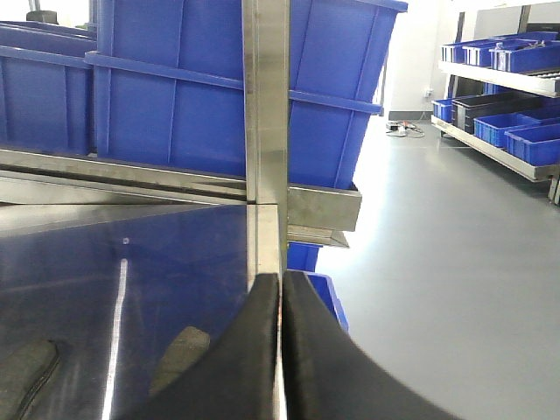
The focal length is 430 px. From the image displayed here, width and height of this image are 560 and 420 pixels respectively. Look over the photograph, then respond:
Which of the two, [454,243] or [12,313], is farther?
[454,243]

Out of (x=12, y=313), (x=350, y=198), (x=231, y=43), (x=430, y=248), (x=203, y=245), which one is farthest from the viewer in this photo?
(x=430, y=248)

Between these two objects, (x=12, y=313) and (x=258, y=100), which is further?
(x=258, y=100)

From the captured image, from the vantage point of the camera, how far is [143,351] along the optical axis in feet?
1.183

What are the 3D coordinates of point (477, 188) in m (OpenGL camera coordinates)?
(1.396, 0.052, -3.125)

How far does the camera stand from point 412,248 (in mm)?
2276

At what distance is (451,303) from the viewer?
183.7 cm

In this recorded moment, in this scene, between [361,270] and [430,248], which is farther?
[430,248]

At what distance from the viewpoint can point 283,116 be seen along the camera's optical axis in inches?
24.47

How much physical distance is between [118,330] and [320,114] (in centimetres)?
46.7

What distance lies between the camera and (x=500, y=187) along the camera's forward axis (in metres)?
3.151

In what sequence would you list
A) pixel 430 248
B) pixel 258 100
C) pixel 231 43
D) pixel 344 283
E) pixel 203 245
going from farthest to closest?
pixel 430 248, pixel 344 283, pixel 231 43, pixel 258 100, pixel 203 245

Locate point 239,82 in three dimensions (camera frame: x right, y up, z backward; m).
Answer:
(-0.066, 0.177, -0.681)

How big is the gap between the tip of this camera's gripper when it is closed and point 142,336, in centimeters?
29.9

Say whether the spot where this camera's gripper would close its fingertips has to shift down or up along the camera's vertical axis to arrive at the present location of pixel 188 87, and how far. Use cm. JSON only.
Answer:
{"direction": "up", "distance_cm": 20.1}

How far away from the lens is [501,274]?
6.757 ft

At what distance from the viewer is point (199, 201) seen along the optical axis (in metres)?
0.688

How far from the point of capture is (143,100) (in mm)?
699

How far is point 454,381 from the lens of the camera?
4.695 ft

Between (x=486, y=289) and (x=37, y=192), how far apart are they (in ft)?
6.114

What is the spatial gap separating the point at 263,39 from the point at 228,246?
27.8cm

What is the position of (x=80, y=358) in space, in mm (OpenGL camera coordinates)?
(-161, -130, -351)

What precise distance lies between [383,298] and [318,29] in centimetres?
142.4

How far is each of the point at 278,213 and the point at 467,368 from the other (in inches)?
46.08

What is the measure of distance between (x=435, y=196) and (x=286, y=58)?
2.605m

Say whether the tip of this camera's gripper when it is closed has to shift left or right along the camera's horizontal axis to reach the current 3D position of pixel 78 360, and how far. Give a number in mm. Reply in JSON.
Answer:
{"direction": "left", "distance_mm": 162}

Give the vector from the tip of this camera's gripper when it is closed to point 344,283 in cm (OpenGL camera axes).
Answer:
(28.4, -36.3, -184.1)
